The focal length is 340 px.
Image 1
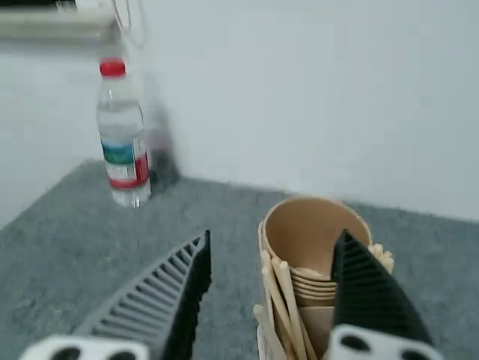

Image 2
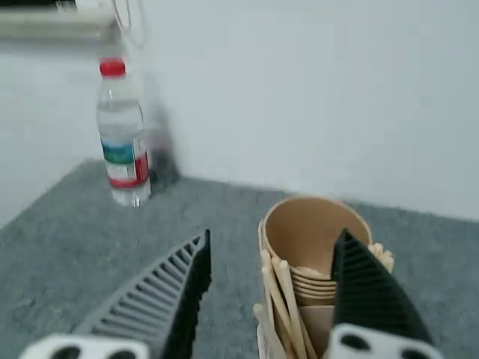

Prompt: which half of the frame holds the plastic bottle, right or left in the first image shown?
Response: left

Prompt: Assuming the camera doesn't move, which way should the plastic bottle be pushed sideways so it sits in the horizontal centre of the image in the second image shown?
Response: right

